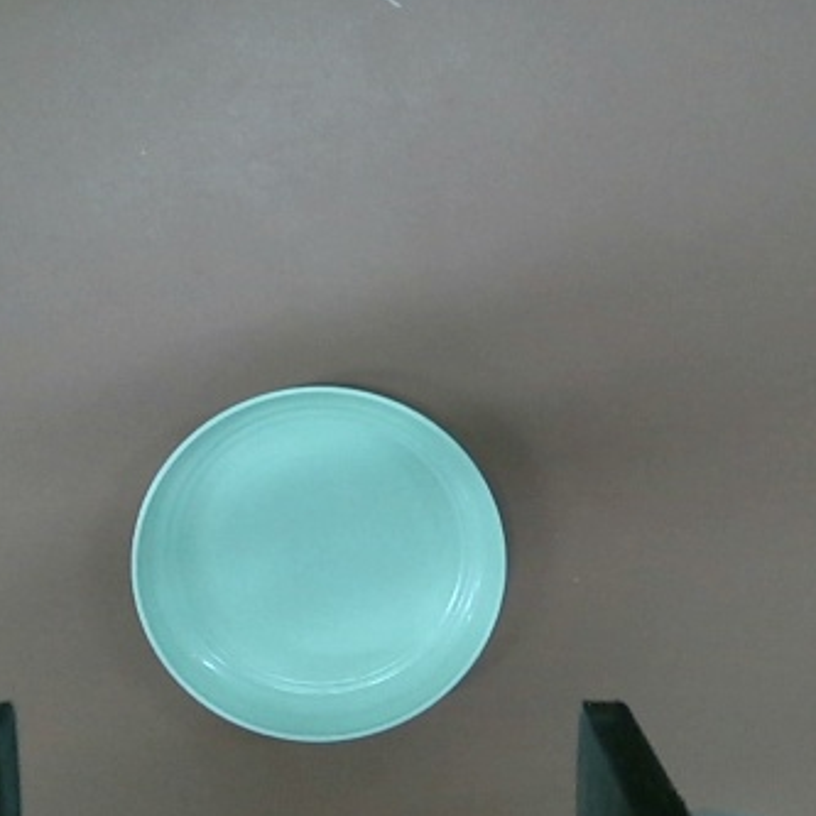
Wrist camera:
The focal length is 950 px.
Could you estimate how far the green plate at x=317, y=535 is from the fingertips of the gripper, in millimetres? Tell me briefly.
360mm.
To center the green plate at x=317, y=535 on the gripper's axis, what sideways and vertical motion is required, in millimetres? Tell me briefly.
It's 14mm to the left and 63mm down.
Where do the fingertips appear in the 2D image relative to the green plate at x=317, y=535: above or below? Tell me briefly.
In the 2D image, the fingertips are below the green plate at x=317, y=535.
